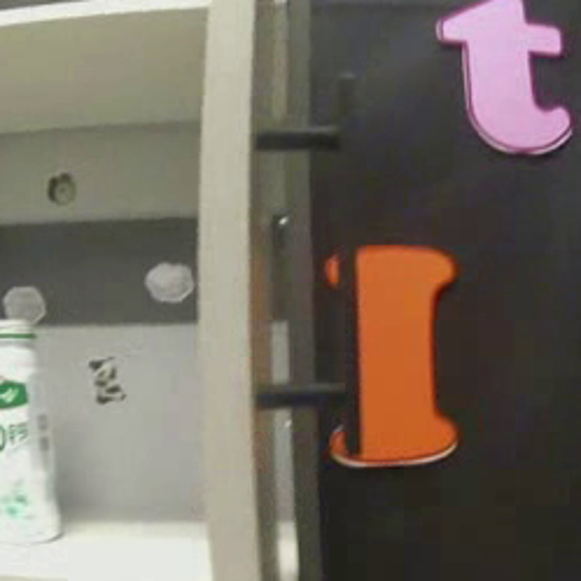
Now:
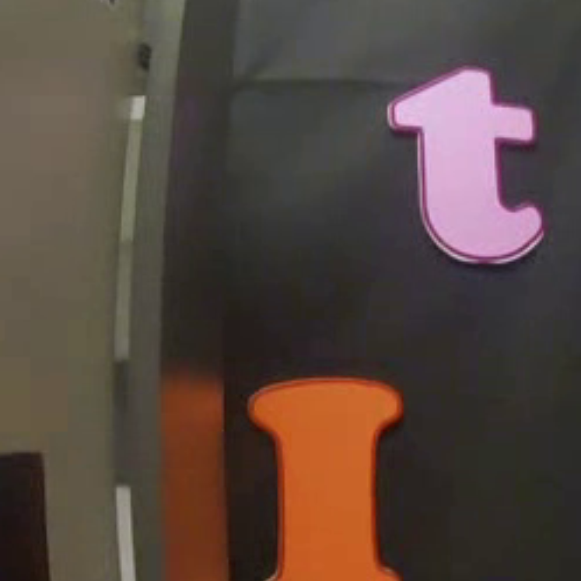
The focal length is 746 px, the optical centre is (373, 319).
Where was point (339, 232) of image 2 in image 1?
[398, 126]
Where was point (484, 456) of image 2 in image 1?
[527, 317]
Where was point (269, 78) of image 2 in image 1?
[335, 1]
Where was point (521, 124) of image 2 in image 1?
[551, 40]
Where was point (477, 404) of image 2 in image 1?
[519, 273]
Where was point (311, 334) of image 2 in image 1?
[379, 210]
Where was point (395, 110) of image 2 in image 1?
[442, 28]
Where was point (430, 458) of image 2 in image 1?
[480, 318]
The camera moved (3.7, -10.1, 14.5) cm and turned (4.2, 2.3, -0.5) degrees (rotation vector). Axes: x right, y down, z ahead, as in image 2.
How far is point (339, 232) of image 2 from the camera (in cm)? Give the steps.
Same point in image 1: (398, 126)
Lens distortion: too large to triangulate
Depth by eye ≈ 79.7 cm
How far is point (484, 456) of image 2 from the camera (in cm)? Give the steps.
Same point in image 1: (527, 317)
Lens distortion: too large to triangulate
Depth by eye ≈ 79.4 cm
